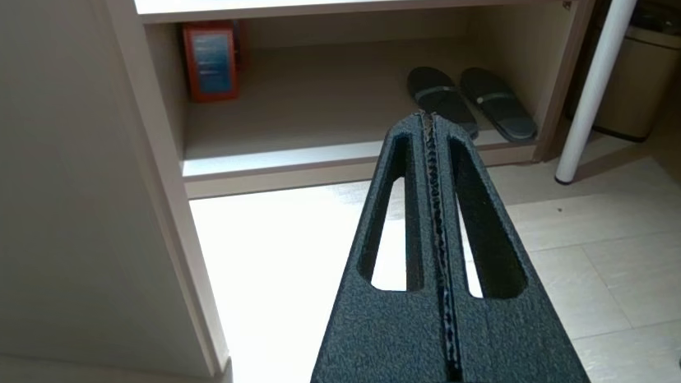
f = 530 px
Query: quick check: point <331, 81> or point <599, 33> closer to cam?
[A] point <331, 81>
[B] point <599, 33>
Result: [B] point <599, 33>
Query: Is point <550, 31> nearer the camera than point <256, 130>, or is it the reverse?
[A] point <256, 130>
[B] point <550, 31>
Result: [B] point <550, 31>
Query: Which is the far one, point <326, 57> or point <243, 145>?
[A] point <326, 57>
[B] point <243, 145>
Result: [A] point <326, 57>
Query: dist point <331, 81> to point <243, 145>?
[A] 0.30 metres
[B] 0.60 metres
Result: [A] 0.30 metres
